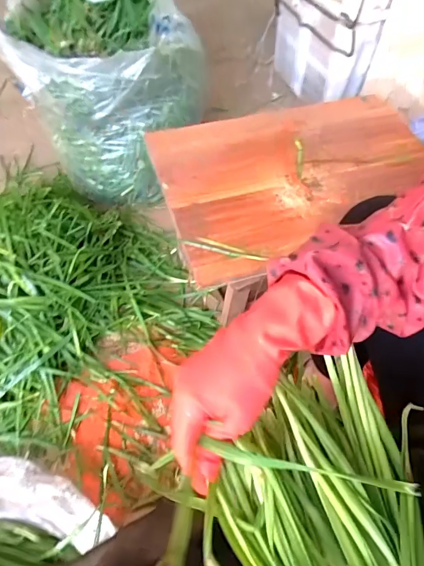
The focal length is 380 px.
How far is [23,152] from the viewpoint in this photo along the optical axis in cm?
121.1

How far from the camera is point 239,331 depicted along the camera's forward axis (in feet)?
0.963

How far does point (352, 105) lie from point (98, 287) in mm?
694

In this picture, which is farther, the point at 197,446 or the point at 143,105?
the point at 143,105

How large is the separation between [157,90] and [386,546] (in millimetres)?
912

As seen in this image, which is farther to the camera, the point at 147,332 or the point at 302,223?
the point at 147,332

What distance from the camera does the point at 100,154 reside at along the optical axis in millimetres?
960

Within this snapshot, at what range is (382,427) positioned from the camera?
309 millimetres

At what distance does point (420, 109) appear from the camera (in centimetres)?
106.0

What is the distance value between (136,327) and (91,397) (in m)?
0.178

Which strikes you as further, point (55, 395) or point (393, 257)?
point (55, 395)

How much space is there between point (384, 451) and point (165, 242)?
0.781 meters

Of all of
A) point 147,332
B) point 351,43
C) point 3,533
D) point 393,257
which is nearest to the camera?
point 393,257

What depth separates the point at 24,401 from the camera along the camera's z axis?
29.08 inches

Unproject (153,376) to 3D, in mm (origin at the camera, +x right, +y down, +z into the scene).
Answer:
(-125, 199, 800)

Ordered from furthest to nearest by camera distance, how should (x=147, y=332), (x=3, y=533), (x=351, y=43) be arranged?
(x=351, y=43), (x=147, y=332), (x=3, y=533)

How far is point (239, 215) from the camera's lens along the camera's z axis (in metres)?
0.671

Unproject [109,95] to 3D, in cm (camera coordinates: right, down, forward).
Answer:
(-22.5, -41.0, 81.7)

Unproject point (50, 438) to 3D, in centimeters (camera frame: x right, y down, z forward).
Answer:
(-30.9, 29.6, 71.7)

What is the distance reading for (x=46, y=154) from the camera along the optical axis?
3.841 feet

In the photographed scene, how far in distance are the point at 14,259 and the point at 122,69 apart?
1.510 ft

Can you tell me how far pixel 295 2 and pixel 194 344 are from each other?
1.017m

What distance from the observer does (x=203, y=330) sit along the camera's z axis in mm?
853
